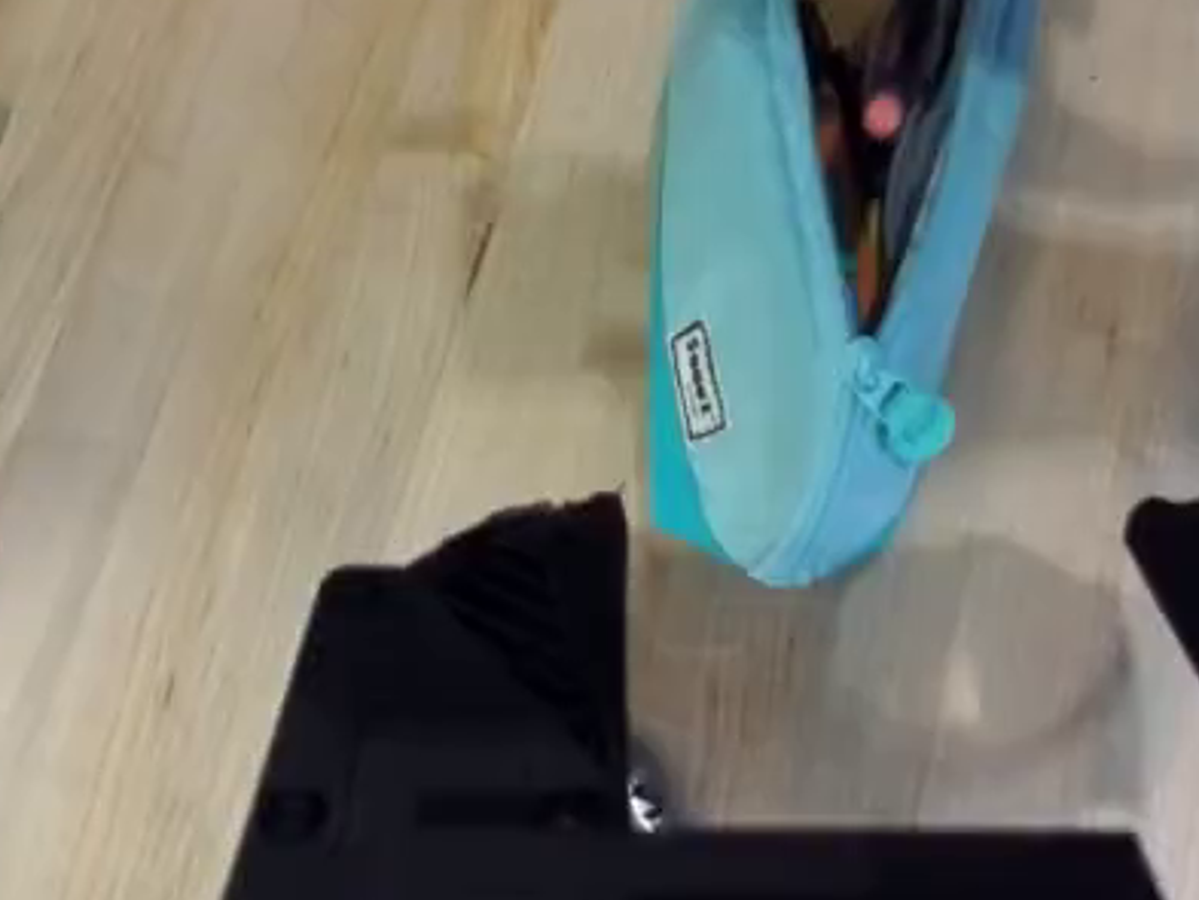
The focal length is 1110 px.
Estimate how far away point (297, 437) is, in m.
0.375
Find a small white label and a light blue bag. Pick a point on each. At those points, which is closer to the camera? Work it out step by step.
Small white label: pixel (703, 404), depth ≈ 31.8 cm
Light blue bag: pixel (803, 419), depth ≈ 28.2 cm
Compare the depths: 28.2 < 31.8
Answer: light blue bag
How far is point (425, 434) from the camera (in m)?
0.371
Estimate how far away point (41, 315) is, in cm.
39.2
